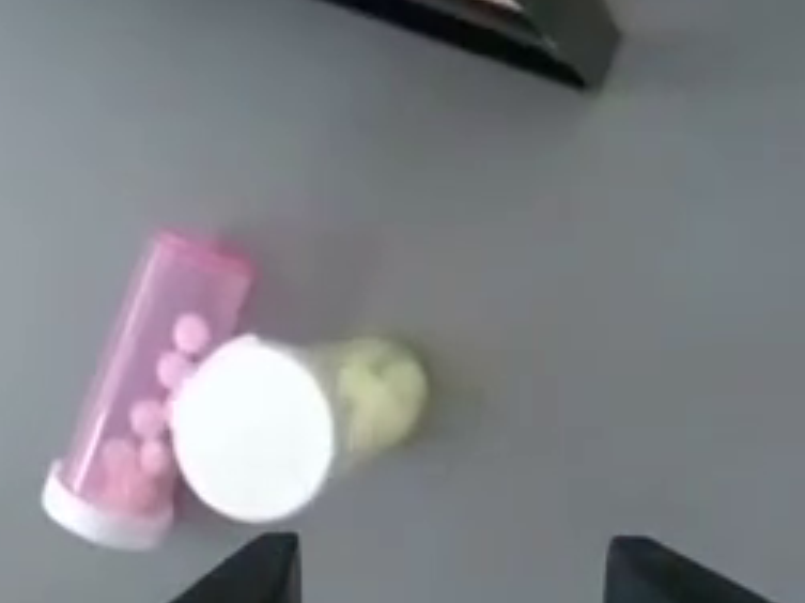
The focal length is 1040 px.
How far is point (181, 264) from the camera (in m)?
0.210
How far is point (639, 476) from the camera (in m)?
0.195
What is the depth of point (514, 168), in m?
0.196
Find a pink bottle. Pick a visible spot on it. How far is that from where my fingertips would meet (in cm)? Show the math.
Where the fingertips would meet: at (458, 582), depth: about 11.0 cm
Pink bottle: at (107, 498), depth: about 21.2 cm
Ahead = object depth - fingertip depth = 21.2 - 11.0 = 10.2 cm
Right of the fingertips: about -6.2 cm
Down from the fingertips: about 0.1 cm
Distance = sqrt(ahead^2 + right^2 + down^2) = sqrt(10.2^2 + (-6.2)^2 + 0.1^2) = 11.9 cm
